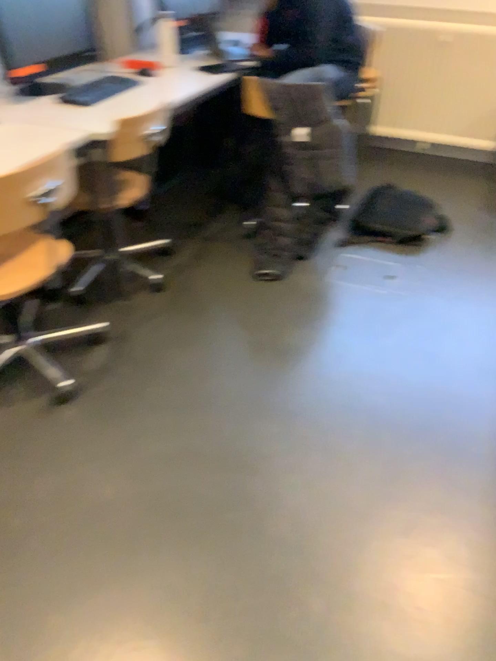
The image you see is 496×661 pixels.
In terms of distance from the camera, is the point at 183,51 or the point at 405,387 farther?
the point at 183,51

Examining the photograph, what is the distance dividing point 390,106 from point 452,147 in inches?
20.6

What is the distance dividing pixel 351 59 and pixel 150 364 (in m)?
2.02

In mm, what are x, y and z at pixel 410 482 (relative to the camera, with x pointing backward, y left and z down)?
(-1669, -495, 482)

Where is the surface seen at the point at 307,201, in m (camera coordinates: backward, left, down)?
(-2.66, -0.29, -0.59)

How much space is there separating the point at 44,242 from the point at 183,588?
1166 mm

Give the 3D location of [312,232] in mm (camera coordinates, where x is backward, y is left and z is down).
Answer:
(-2695, -320, -444)

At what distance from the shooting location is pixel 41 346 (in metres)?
2.14

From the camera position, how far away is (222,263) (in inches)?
107

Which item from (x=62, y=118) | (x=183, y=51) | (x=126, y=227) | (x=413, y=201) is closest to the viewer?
(x=62, y=118)

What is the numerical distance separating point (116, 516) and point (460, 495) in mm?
1004

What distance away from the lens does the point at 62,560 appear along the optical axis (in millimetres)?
1453

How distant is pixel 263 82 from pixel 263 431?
5.45 feet

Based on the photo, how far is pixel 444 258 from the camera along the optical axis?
2.78 metres

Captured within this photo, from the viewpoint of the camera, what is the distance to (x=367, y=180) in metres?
3.72

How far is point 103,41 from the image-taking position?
309 centimetres

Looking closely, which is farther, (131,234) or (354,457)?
(131,234)

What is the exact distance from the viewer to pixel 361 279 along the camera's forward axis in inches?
104

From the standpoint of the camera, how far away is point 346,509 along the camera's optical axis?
159cm

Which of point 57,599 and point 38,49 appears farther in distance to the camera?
point 38,49

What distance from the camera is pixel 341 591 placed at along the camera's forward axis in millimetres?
1394

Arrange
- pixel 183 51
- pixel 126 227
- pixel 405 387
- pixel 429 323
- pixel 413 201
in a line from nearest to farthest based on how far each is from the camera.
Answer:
1. pixel 405 387
2. pixel 429 323
3. pixel 126 227
4. pixel 413 201
5. pixel 183 51

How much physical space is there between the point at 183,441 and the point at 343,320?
0.92 m
